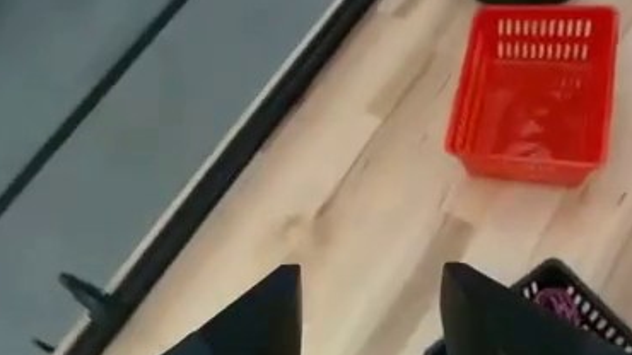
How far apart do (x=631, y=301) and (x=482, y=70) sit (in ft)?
0.757

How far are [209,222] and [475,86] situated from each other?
27.3cm

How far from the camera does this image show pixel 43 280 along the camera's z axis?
166.6cm

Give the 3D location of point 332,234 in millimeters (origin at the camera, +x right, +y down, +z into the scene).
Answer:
(14, 50, 482)

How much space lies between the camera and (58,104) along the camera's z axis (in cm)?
204.8

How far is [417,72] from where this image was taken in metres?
0.542

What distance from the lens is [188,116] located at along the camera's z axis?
1.829 metres

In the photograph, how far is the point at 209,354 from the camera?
67mm

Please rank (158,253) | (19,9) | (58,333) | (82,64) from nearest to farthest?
(158,253)
(58,333)
(82,64)
(19,9)

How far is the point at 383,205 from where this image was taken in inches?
18.93

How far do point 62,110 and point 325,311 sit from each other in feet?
6.132

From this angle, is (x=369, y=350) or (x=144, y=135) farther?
(x=144, y=135)

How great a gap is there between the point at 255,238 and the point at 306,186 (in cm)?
6.7

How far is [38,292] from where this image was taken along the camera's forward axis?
5.416 feet

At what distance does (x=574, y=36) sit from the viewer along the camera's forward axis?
473 mm

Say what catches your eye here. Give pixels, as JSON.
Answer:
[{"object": "maroon cord", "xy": [554, 299]}]

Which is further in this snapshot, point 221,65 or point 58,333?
point 221,65

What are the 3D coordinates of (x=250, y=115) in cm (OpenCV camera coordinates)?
(-6.5, -6.2, 55.8)
